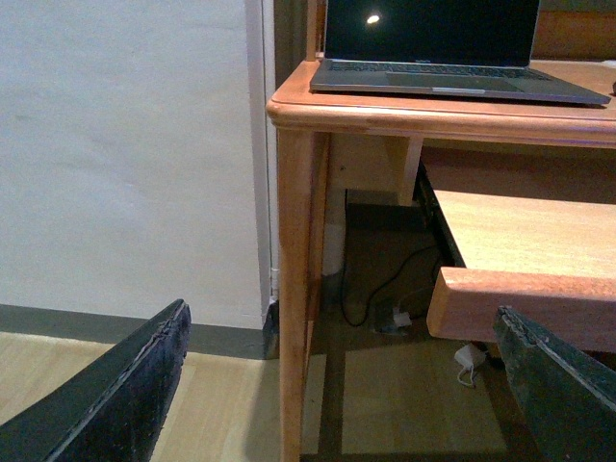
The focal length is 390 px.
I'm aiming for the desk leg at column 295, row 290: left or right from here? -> left
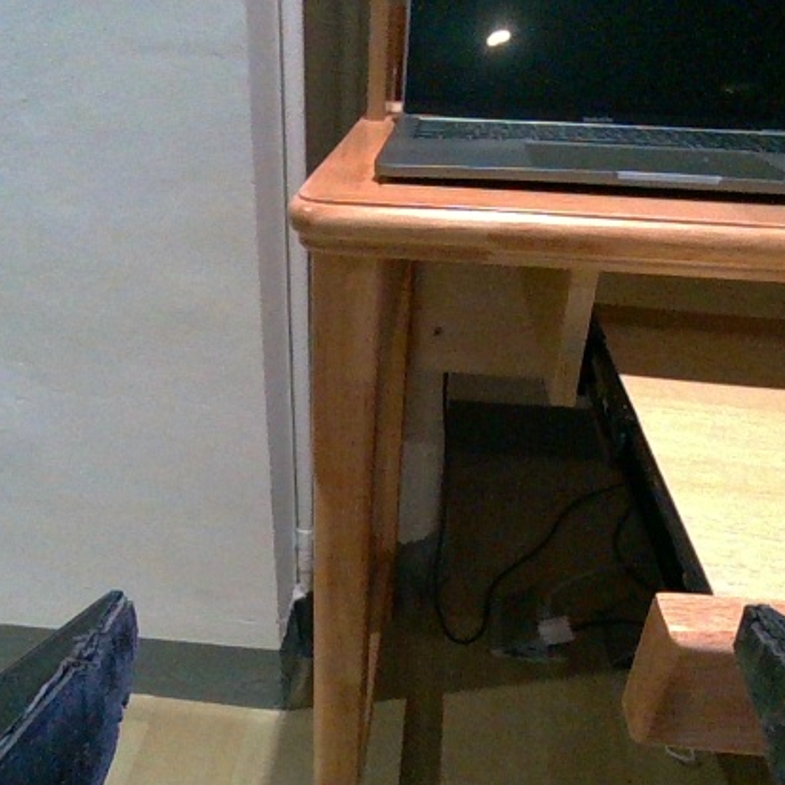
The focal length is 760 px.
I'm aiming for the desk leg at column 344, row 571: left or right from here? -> left
